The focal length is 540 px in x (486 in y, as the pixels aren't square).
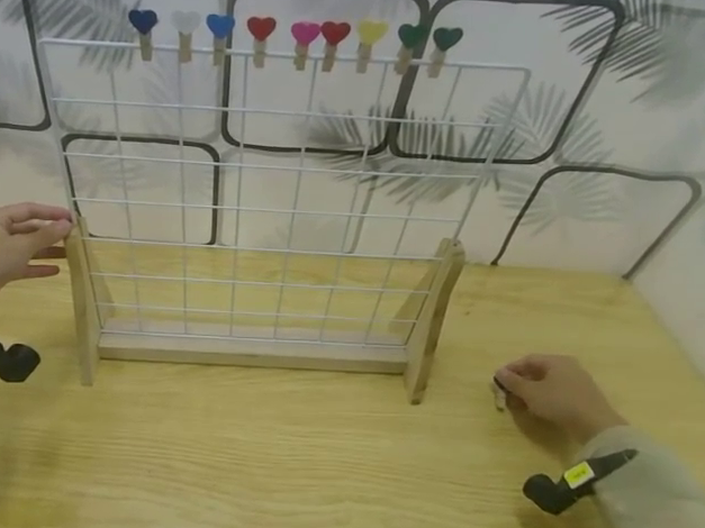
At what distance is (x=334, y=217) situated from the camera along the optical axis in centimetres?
72.2

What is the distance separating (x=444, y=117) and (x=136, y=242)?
0.417 meters

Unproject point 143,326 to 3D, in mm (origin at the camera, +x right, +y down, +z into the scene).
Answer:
(-225, 77, 561)

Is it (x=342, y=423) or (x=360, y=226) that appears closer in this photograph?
(x=342, y=423)

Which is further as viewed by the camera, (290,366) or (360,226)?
(360,226)

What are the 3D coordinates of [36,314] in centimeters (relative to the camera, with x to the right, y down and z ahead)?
(-35.0, 6.5, 55.2)

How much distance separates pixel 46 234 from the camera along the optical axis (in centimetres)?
41.5

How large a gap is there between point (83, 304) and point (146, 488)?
0.195 meters

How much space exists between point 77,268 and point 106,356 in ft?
0.479

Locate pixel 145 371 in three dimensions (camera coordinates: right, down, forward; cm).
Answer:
(-22.0, 13.0, 55.5)

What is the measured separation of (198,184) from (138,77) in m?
0.161

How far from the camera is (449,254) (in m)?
0.523

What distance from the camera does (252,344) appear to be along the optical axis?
588 mm

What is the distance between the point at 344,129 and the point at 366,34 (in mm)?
256

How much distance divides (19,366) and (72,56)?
1.170 ft

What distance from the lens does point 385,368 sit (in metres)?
0.625

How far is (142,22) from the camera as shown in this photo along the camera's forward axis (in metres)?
0.335

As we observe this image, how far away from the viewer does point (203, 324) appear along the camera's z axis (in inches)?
22.49

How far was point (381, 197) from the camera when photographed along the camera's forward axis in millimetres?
708

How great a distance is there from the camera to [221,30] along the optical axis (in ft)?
1.135
